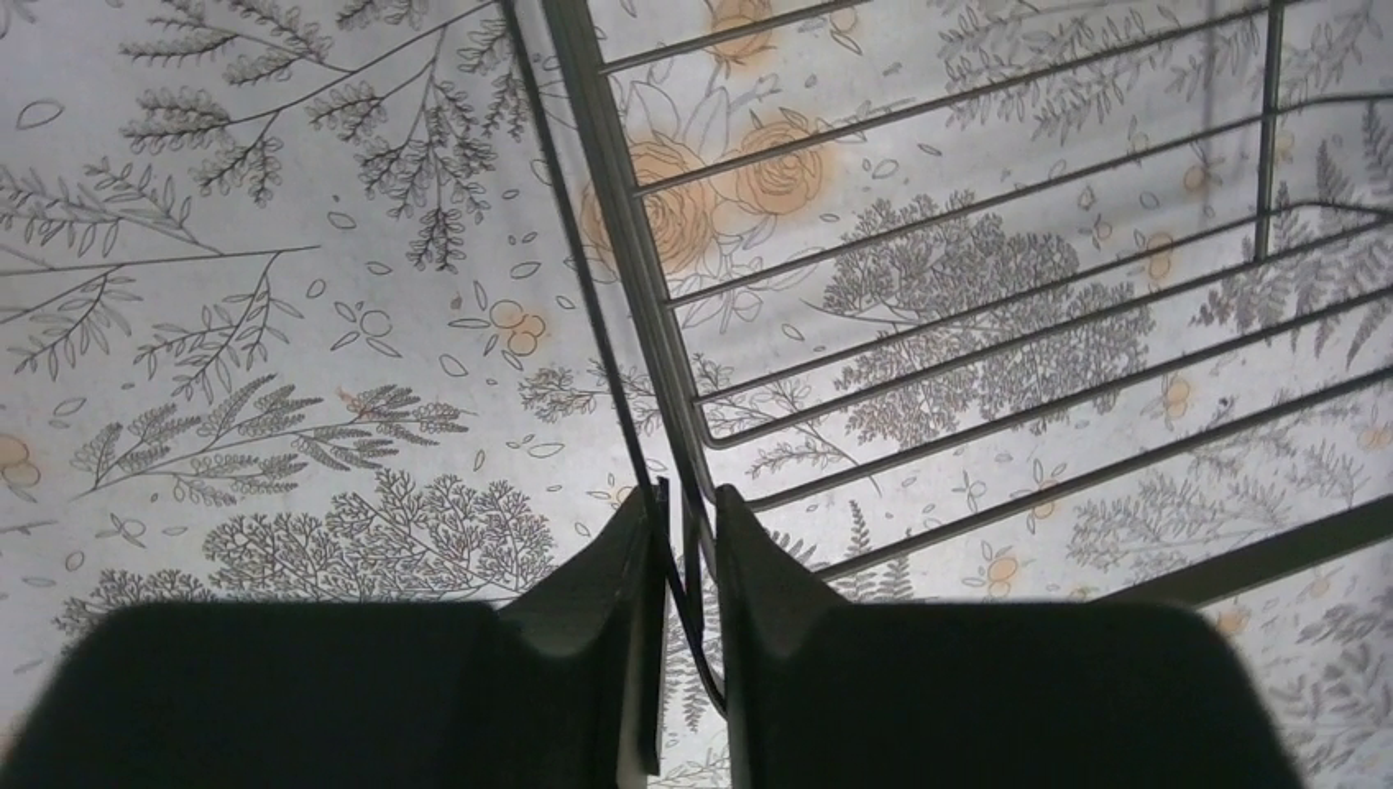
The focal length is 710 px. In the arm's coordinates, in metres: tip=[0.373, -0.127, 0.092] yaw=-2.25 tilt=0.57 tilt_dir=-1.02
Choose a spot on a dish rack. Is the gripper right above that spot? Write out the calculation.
Dish rack: pixel (703, 439)
Where the gripper would land: (638, 378)
Gap right in the image ≈ 0.021 m
Gap up in the image ≈ -0.021 m
Image right, in the arm's axes = (cos(yaw), sin(yaw)) = (cos(-2.25), sin(-2.25)) = (-0.628, -0.778)
Image up, in the arm's axes = (-sin(yaw), cos(yaw)) = (0.778, -0.628)
Move = gap right × image right + gap up × image up = 0.021 × (-0.628, -0.778) + (-0.021) × (0.778, -0.628) = (-0.030, -0.003) m
Goal = tip + move = (0.373, -0.127) + (-0.030, -0.003) = (0.343, -0.130) m
Distance to move = √((-0.030)² + (-0.003)²) = 0.030 m
Lined up (within 0.02 m)? 0.030 ≥ 0.02, so no
